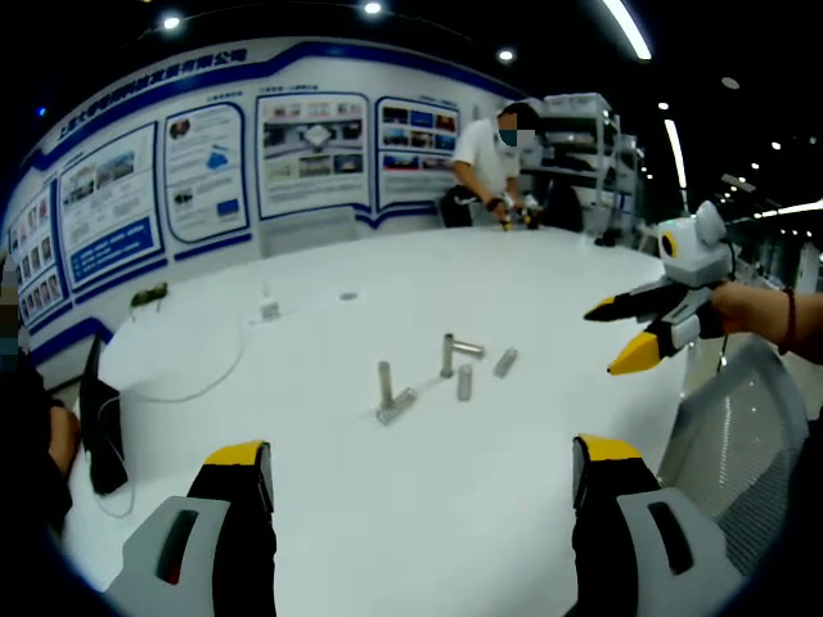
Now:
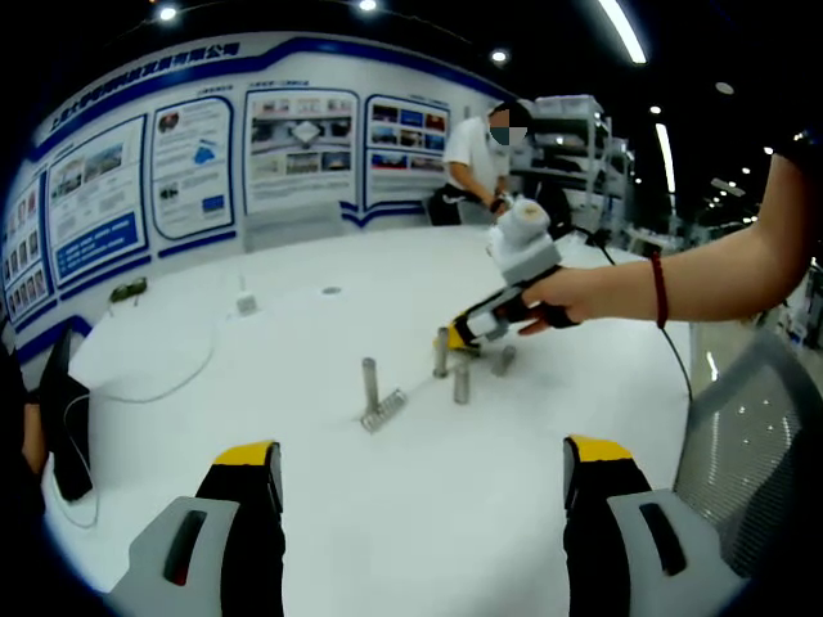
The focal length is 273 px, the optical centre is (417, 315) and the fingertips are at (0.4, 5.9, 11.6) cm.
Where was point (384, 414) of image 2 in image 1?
[397, 410]
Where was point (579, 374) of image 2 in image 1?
[579, 374]
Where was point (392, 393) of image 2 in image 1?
[404, 392]
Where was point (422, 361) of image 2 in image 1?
[431, 363]
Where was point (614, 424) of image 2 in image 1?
[613, 421]
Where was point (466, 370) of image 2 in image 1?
[470, 370]
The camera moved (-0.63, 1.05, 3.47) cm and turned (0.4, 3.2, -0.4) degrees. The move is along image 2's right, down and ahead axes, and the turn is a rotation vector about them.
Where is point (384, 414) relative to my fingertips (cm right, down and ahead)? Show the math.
Same point in image 1: (397, 410)
Lens distortion: small
Without the rotation = (397, 410) rotated by (-0.4, -3.2, 0.4) degrees = (381, 412)
Parallax in x = 381 − 384 = -3 px, too small to triangulate
Depth ≈ 24.1 cm
Right of the camera ≈ -3.1 cm
Down from the camera ≈ 9.3 cm
From the fingertips = (right, down, depth) − fingertips = (-3.1, 9.3, 24.1) − (0.4, 5.9, 11.6) = (-3.5, 3.4, 12.5) cm
Between the fingers? no
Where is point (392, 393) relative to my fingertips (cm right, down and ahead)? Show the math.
Same point in image 1: (404, 392)
Lens distortion: small
Without the rotation = (404, 392) rotated by (-0.4, -3.2, 0.4) degrees = (388, 394)
Parallax in x = 388 − 392 = -4 px, too small to triangulate
Depth ≈ 26.0 cm
Right of the camera ≈ -2.4 cm
Down from the camera ≈ 7.7 cm
From the fingertips = (right, down, depth) − fingertips = (-2.4, 7.7, 26.0) − (0.4, 5.9, 11.6) = (-2.8, 1.8, 14.4) cm
Between the fingers? no
